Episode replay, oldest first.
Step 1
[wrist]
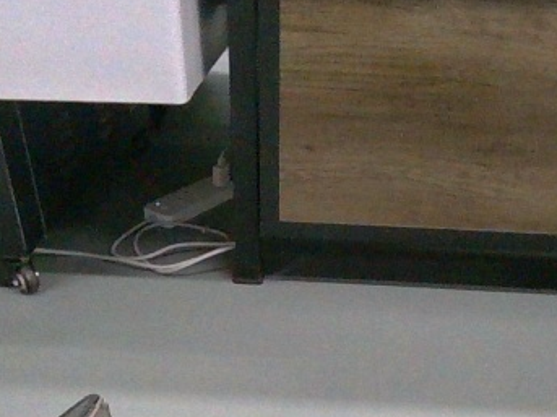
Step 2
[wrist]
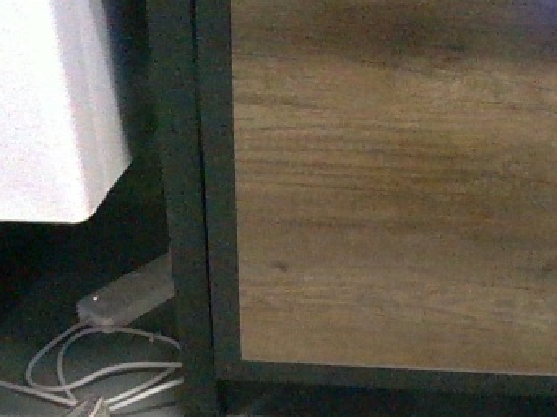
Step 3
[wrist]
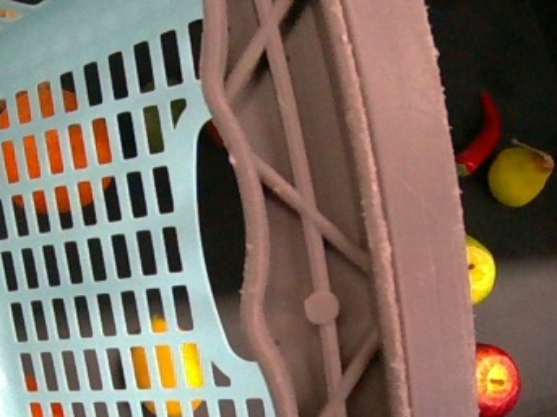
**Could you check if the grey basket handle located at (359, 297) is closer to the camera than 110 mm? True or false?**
true

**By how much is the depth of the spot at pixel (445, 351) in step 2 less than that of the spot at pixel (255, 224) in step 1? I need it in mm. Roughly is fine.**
360 mm

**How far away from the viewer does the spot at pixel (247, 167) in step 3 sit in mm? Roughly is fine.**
about 71 mm

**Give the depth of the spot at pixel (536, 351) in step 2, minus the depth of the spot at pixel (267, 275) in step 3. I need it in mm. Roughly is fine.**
592 mm

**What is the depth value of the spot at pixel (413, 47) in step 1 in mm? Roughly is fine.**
about 890 mm

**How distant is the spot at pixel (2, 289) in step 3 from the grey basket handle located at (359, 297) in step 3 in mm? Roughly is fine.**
about 314 mm

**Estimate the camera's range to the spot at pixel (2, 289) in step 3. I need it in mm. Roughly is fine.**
about 340 mm

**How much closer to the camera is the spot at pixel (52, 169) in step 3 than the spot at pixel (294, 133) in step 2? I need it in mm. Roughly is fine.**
273 mm

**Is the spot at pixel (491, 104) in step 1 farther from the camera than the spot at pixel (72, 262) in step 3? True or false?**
true

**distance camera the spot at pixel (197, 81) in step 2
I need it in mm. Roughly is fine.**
about 590 mm

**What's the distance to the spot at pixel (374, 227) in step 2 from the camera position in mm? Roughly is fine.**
about 620 mm

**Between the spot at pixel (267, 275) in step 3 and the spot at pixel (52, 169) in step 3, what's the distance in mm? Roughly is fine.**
about 267 mm

